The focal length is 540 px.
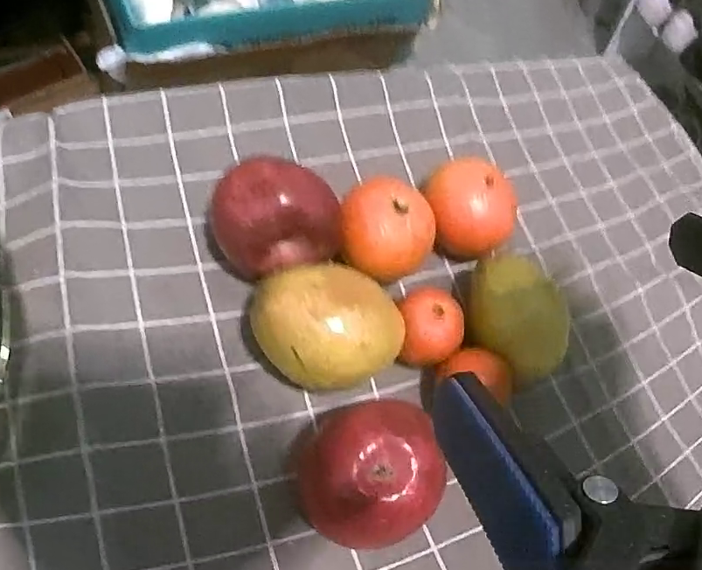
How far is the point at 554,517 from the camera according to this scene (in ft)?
0.241

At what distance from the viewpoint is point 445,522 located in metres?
0.275

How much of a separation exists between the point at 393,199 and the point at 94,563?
0.818 feet

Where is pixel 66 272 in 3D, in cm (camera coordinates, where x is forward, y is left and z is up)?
(26.3, 15.4, 0.4)

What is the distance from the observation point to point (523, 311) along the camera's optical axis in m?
0.296

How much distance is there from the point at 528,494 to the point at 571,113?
1.516 feet

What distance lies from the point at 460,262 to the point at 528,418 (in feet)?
0.380

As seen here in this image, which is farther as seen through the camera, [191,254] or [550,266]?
[550,266]

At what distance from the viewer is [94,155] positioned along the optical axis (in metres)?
0.307

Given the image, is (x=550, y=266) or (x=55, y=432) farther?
(x=550, y=266)

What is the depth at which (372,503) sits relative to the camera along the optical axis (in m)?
0.222

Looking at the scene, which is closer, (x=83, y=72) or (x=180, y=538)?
(x=180, y=538)

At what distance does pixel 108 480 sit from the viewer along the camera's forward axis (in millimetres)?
227

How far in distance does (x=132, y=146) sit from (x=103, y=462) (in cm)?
20.4

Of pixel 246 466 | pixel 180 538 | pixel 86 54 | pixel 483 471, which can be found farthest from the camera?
pixel 86 54

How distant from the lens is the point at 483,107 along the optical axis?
424 mm

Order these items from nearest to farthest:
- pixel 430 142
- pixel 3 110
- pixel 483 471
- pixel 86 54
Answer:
pixel 483 471 → pixel 430 142 → pixel 3 110 → pixel 86 54

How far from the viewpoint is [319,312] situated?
0.809ft

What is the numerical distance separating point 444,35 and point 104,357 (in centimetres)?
111.5

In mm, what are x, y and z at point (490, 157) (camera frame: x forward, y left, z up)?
(413, -115, 97)

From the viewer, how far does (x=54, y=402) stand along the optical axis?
0.771 ft

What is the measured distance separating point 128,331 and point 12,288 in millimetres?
74

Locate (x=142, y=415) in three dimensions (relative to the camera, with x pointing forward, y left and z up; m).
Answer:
(0.249, 0.101, -0.068)
